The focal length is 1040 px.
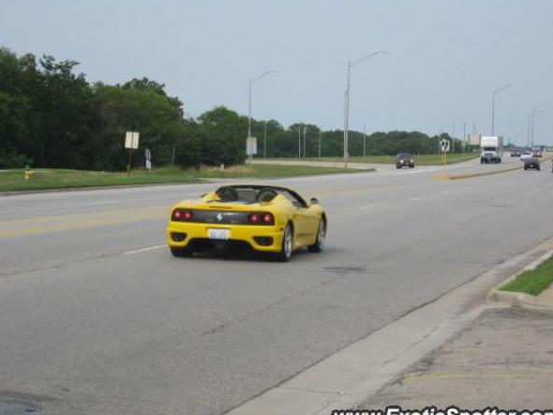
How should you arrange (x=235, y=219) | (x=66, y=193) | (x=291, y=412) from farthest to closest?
(x=66, y=193) > (x=235, y=219) > (x=291, y=412)

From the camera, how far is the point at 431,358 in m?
8.89

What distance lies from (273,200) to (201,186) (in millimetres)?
32792

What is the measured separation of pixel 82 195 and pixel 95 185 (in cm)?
722

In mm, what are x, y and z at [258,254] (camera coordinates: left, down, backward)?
(301, 772, -17118)

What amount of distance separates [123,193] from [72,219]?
1614 centimetres

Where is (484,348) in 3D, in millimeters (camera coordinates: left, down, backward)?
(-1844, 1257, -9240)

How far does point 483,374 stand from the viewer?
809 centimetres

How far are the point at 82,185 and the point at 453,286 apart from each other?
3286 centimetres

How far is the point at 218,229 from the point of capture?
1592 cm

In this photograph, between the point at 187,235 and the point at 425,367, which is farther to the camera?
the point at 187,235

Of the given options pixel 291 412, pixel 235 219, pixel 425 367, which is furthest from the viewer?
pixel 235 219

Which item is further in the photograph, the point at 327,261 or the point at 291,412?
the point at 327,261

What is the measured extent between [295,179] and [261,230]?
48.6m

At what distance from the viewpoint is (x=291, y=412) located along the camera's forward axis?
718 cm

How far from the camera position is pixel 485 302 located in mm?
12652

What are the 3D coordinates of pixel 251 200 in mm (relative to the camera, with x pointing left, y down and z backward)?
(404, -107, -16921)

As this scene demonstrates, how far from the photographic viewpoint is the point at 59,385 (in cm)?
764

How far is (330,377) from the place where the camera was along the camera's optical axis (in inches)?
329

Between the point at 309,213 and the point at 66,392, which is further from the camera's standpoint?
the point at 309,213

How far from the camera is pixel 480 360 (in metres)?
8.70

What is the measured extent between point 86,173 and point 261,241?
43.5 metres

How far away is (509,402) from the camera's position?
23.2ft
